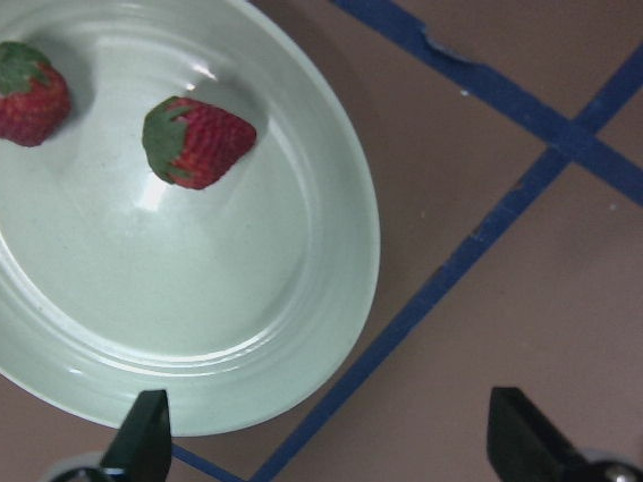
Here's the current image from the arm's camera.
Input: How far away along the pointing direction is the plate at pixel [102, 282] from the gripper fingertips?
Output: 7.8 cm.
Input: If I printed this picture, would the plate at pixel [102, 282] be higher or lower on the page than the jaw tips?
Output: Higher.
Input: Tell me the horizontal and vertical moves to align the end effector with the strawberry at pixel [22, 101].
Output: Left: 10.0 cm, then up: 8.9 cm.
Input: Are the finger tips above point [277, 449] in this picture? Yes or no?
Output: Yes.
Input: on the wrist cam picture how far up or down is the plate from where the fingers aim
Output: Up: 1.7 cm.
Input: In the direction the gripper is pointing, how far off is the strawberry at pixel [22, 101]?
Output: 3.2 cm.
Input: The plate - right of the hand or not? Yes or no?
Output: No.
